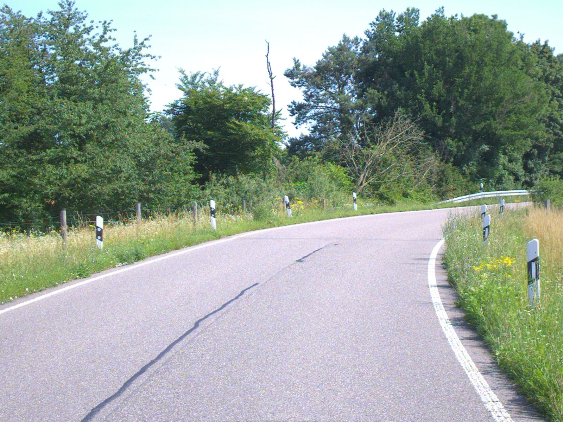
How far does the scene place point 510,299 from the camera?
12876 mm

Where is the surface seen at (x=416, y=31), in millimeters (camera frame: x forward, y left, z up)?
(79034, -8854, 11684)

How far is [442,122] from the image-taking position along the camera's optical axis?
76.6 meters

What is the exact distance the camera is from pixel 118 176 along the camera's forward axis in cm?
5323

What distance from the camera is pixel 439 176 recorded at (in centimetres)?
7466

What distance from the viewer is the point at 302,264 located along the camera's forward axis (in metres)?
22.6

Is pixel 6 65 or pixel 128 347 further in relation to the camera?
pixel 6 65

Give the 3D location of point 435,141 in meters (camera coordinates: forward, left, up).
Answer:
(76.04, -9.72, 4.33)

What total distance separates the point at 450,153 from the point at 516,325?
64.6 meters

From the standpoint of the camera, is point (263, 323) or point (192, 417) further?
point (263, 323)

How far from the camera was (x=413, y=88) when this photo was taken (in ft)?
251

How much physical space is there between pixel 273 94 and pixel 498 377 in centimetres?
5102

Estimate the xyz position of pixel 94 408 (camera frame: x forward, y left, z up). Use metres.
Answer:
(8.24, 1.28, -1.34)

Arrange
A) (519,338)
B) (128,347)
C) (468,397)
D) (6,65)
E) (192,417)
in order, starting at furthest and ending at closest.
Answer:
1. (6,65)
2. (128,347)
3. (519,338)
4. (468,397)
5. (192,417)

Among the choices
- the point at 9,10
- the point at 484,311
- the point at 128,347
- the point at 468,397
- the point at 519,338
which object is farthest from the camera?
the point at 9,10

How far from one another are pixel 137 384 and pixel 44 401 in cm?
88

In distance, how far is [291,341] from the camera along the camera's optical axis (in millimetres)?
11982

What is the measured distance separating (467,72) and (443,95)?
2479 mm

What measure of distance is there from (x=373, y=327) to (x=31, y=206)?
39.0 m

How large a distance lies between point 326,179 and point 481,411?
5045 centimetres

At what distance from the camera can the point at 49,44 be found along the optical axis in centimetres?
5732

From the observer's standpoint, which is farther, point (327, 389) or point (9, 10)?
point (9, 10)

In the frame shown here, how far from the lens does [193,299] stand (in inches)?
640
